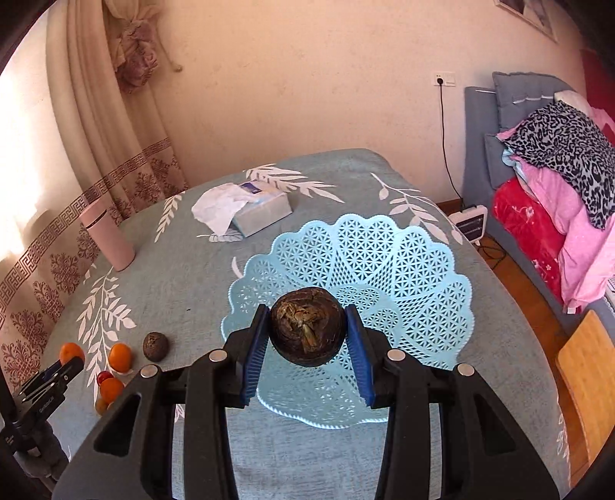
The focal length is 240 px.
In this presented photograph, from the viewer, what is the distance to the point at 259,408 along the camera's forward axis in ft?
0.581

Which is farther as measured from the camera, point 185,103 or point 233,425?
point 185,103

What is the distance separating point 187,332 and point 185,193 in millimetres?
411

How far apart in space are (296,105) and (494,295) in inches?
44.69

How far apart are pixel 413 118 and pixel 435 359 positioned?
1.327 meters

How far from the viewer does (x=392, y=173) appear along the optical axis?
0.442m

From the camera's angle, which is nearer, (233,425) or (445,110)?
(233,425)

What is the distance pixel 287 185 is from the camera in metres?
0.473

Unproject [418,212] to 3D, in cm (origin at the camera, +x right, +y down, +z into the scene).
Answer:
(17.0, -6.0, 32.2)

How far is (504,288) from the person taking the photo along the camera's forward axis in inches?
7.68

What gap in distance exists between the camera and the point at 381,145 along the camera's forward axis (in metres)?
1.154

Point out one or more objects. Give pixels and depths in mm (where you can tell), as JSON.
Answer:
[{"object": "light blue lattice basket", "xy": [384, 262], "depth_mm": 251}, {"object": "wooden stool", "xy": [588, 385]}]

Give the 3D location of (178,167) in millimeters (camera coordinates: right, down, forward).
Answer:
(-660, -445, 1056)

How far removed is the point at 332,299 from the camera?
4.69 inches

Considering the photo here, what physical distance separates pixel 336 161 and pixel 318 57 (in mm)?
810

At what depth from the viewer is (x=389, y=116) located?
1.056 metres

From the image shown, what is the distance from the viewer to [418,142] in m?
1.150

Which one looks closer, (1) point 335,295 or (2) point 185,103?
(1) point 335,295
